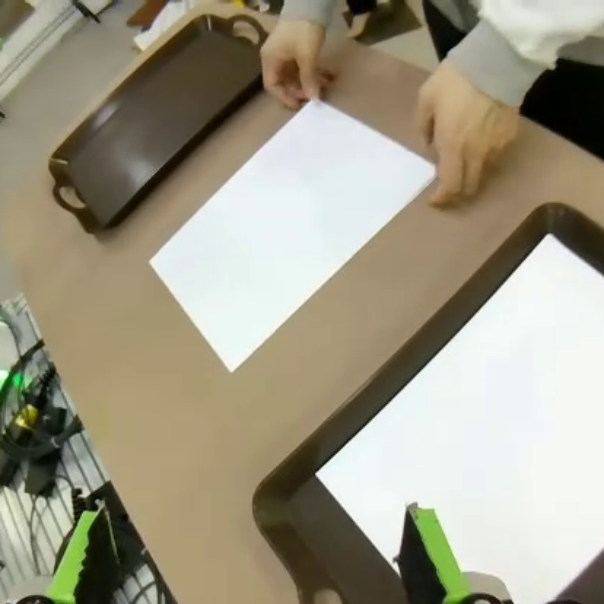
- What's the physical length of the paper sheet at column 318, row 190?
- The maximum extent of the paper sheet at column 318, row 190 is roughly 29.9cm.
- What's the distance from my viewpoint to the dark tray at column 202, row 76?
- The dark tray at column 202, row 76 lies at roughly 73.6cm from the camera.
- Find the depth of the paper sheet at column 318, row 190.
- The camera is separated from the paper sheet at column 318, row 190 by 55.5cm.
